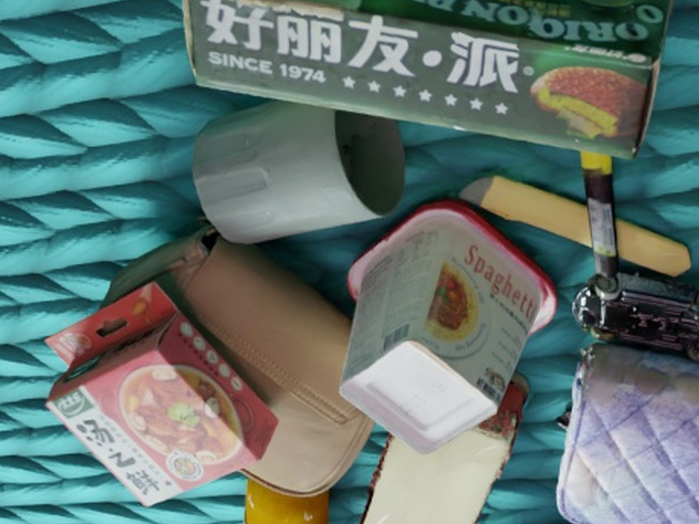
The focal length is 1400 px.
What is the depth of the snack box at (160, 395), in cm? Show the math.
Edge pixels: (80, 320), (222, 476)
True size across the line of sight ≈ 13.8 cm
Size in the image = √((222 - 80)² + (476 - 320)²) = 211 px
Distance = focal length · true size / size in the image = 1400 · 13.8 / 211 = 91.6 cm
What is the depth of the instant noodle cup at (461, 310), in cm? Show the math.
Edge pixels: (505, 236), (365, 414)
True size across the line of sight ≈ 14.4 cm
Size in the image = √((505 - 365)² + (414 - 236)²) = 226 px
Distance = focal length · true size / size in the image = 1400 · 14.4 / 226 = 89.2 cm
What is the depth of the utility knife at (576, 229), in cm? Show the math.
Edge pixels: (465, 185), (690, 263)
True size across the line of sight ≈ 14.8 cm
Size in the image = √((690 - 465)² + (263 - 185)²) = 238 px
Distance = focal length · true size / size in the image = 1400 · 14.8 / 238 = 87.1 cm
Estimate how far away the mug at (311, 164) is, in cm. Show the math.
Edge pixels: (193, 184), (402, 143)
True size across the line of sight ≈ 12.7 cm
Size in the image = √((402 - 193)² + (184 - 143)²) = 213 px
Distance = focal length · true size / size in the image = 1400 · 12.7 / 213 = 83.5 cm
